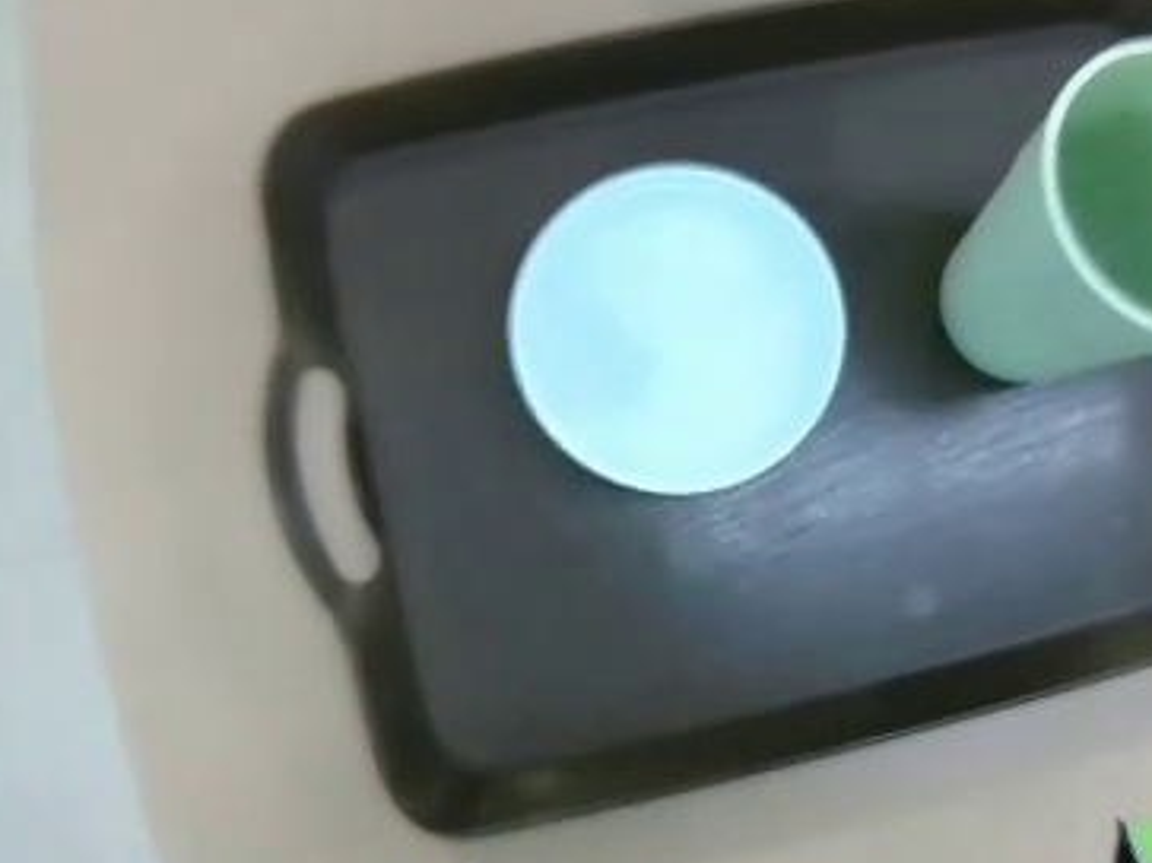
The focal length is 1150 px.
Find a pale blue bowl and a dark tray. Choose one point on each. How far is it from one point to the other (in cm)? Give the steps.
Pale blue bowl: at (680, 306), depth: about 41.3 cm
Dark tray: at (572, 645), depth: about 43.4 cm
Gap across the image: about 13.3 cm
Depth gap = 43.4 - 41.3 = 2.1 cm
Total distance = sqrt(gap across the image^2 + depth gap^2) = sqrt(13.3^2 + 2.1^2) = 13.5 cm
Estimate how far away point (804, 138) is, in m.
0.463
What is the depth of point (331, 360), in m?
0.427
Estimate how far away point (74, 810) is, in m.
1.043
